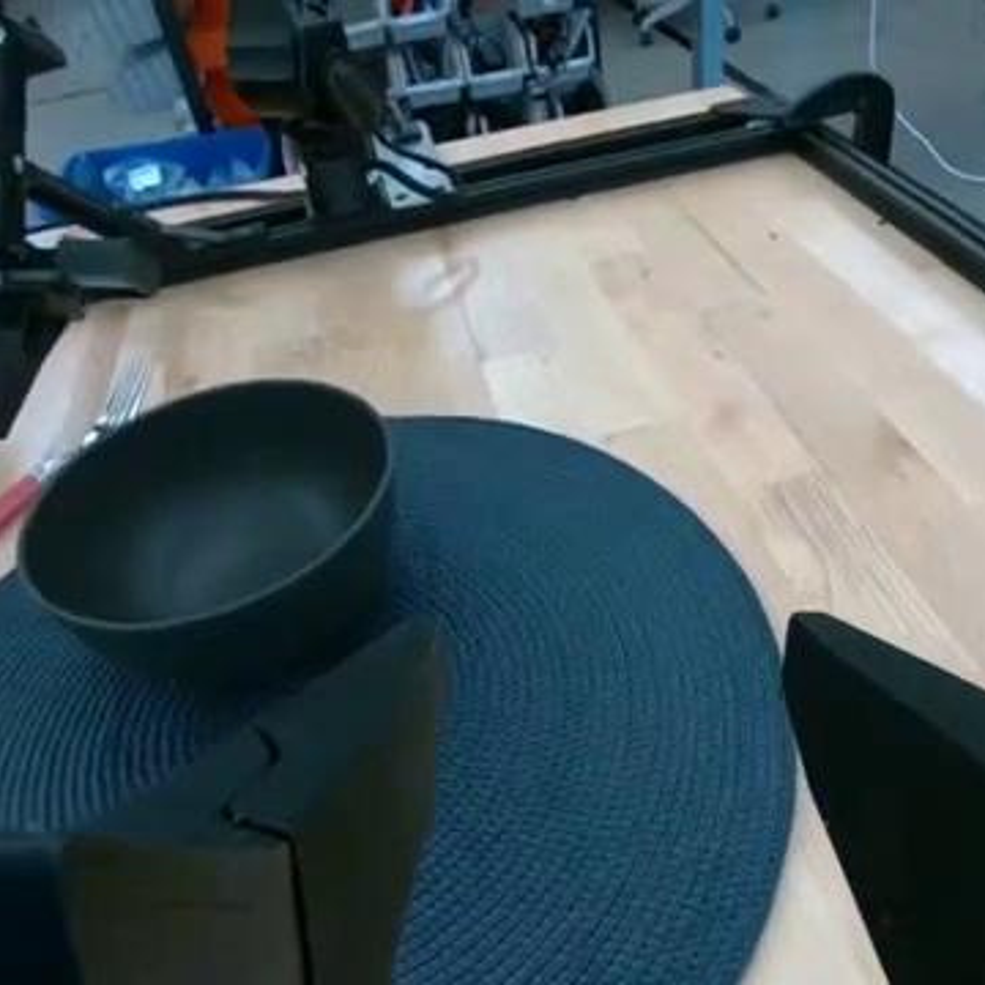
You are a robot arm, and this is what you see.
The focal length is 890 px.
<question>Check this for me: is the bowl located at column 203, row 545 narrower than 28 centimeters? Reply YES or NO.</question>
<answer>YES</answer>
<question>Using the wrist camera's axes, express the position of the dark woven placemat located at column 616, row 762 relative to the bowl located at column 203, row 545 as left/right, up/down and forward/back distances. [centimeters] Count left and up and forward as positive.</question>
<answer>[-18.0, -7.3, -8.7]</answer>
